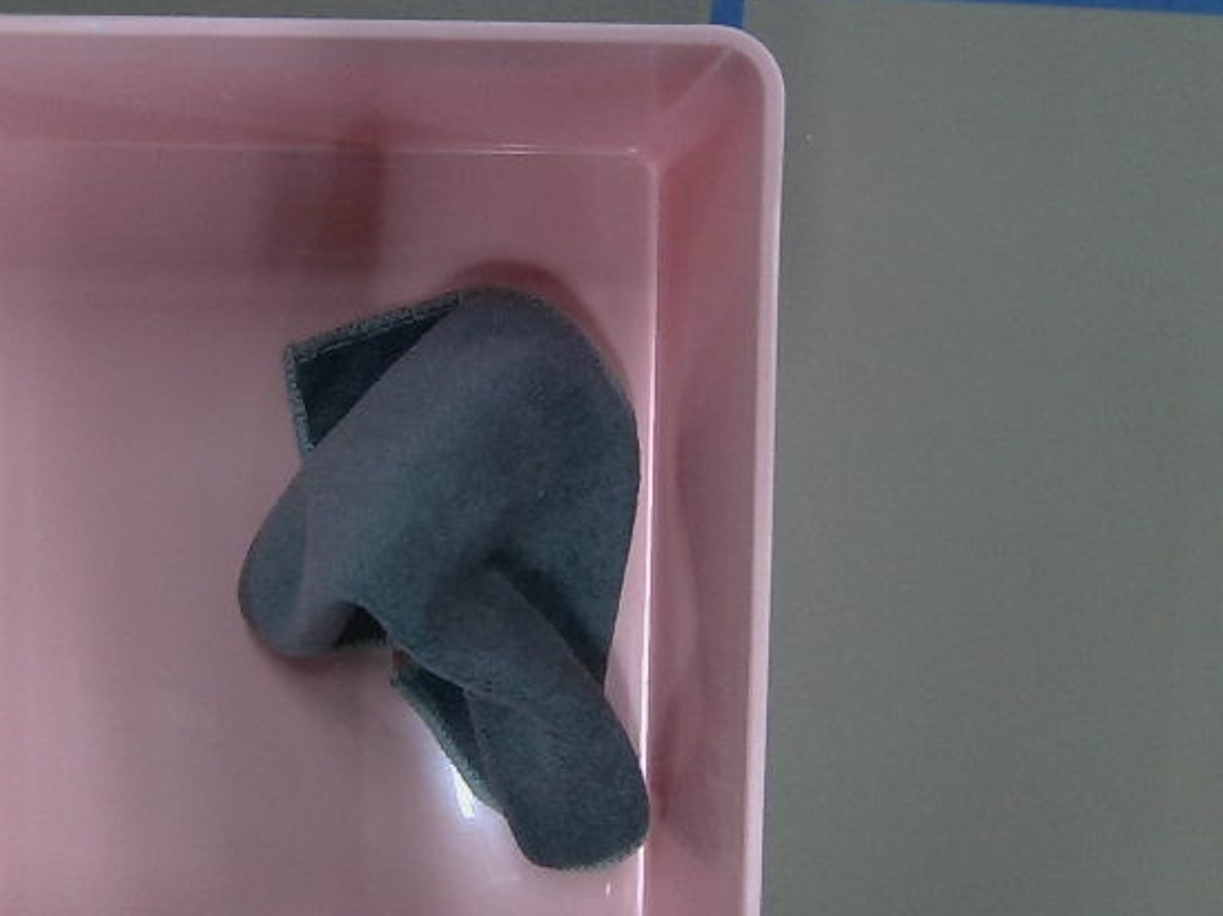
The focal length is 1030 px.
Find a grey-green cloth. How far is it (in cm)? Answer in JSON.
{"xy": [453, 520], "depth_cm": 27.1}
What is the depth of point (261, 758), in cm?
33.3
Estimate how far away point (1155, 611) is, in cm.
33.7
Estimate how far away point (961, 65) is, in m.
0.326
